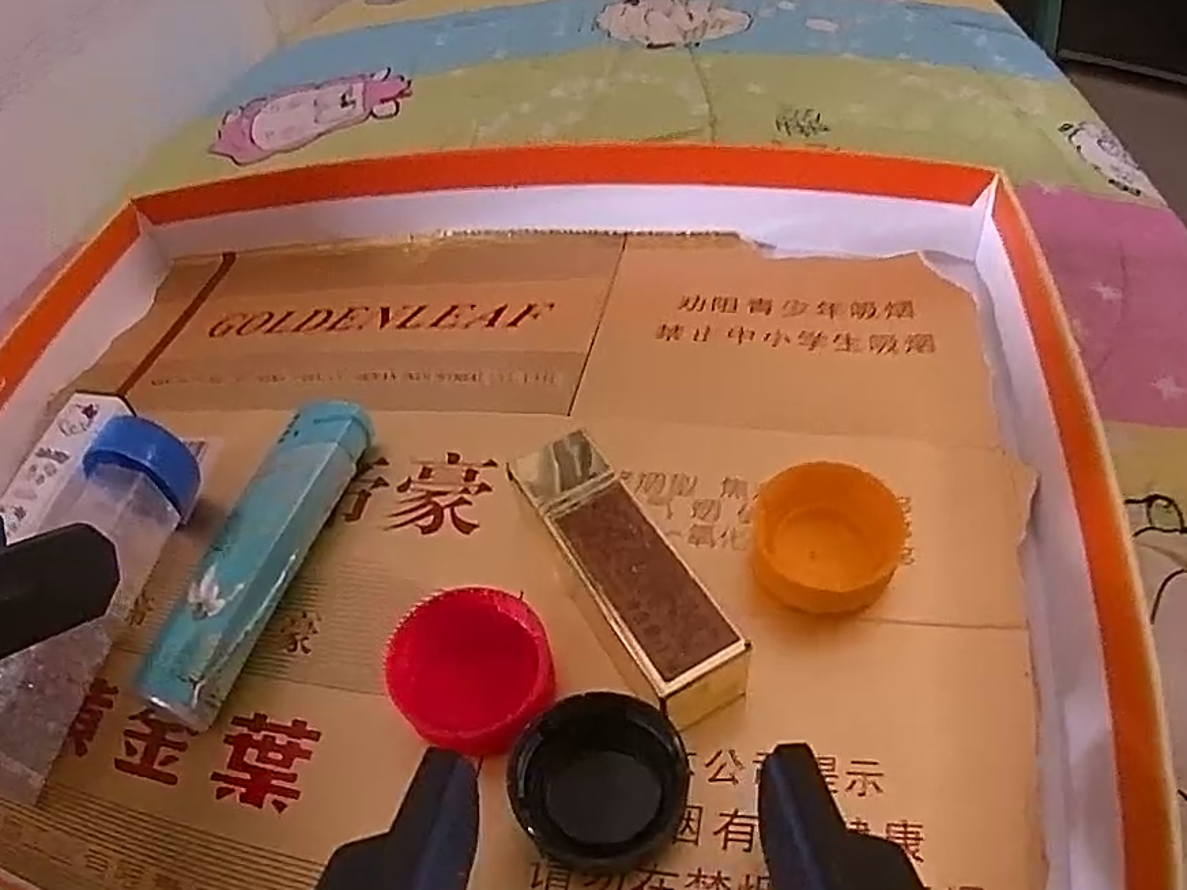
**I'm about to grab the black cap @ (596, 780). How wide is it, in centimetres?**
3.0 centimetres.

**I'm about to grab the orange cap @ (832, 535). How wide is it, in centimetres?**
3.1 centimetres.

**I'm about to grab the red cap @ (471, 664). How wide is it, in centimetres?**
3.1 centimetres.

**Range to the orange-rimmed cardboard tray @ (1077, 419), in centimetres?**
15.1 centimetres.

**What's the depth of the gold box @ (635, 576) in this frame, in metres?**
0.147 metres.

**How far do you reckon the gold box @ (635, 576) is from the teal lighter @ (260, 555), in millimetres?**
81 millimetres.

